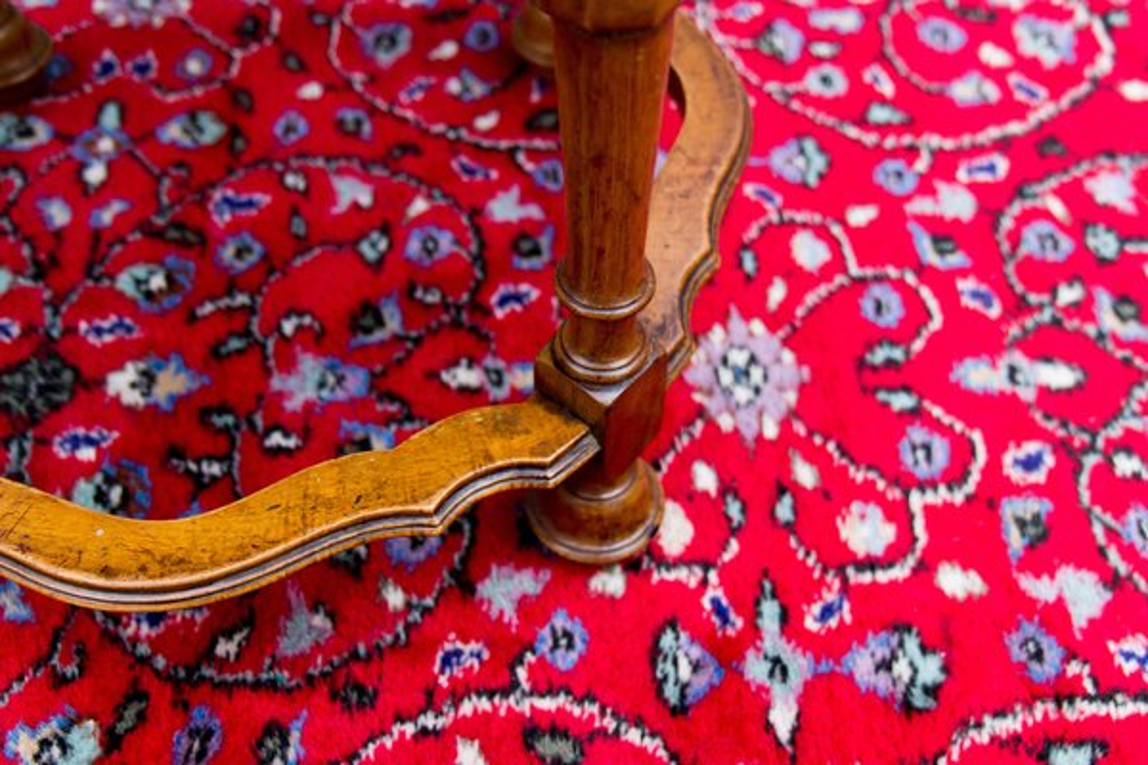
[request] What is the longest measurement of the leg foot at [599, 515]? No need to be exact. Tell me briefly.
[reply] About 6 cm, I think.
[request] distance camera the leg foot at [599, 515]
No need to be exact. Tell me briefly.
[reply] Close to 74 cm.
